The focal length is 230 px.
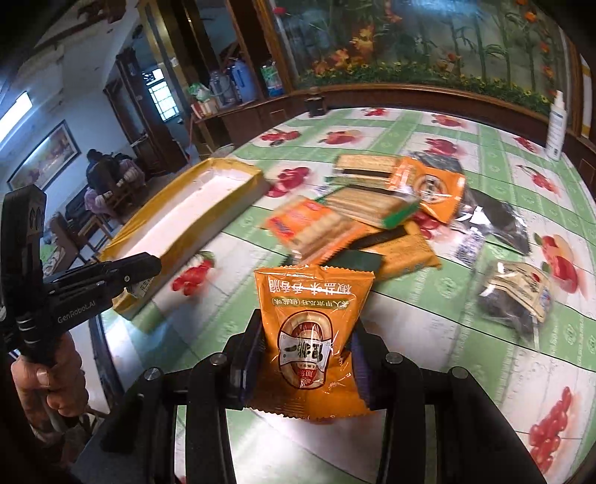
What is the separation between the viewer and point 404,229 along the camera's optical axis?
196mm

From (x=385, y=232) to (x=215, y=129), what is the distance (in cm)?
224.0

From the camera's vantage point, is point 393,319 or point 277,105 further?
point 277,105

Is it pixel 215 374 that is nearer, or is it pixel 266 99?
pixel 215 374

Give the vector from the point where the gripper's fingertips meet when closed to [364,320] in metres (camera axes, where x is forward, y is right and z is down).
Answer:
(0.043, 0.047, 0.014)

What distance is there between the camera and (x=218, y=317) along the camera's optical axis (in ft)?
0.684

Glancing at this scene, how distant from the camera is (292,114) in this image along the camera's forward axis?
1357 millimetres

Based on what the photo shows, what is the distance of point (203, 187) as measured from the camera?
41.8 centimetres

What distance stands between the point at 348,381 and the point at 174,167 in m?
4.112

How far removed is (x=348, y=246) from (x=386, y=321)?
0.075 metres

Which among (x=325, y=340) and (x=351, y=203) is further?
(x=351, y=203)

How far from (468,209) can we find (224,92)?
71.78 inches

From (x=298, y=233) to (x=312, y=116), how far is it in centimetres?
55.4

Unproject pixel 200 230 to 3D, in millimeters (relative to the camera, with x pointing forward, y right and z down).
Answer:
(274, -134, -34)

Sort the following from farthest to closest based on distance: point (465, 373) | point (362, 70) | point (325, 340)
point (362, 70), point (325, 340), point (465, 373)

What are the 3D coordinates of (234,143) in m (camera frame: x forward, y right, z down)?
(1.666, -0.574, -0.935)

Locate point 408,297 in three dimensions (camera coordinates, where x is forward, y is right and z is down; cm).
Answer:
(17.4, 8.6, 3.4)

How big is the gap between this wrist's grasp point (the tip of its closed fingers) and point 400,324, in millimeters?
82

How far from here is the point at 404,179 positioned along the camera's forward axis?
0.236m

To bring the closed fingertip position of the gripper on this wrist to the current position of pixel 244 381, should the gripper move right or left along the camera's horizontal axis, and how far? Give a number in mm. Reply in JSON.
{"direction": "left", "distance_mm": 21}

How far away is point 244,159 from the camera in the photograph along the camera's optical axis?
469mm

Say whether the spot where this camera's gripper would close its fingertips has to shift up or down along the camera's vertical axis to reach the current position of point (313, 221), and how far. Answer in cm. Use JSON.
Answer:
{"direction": "up", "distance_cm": 6.9}

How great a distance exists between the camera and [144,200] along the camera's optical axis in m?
2.831

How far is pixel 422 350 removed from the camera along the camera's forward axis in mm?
143

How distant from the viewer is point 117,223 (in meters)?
2.540

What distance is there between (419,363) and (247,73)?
6.047 feet

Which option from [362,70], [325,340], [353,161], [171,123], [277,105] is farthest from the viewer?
[171,123]
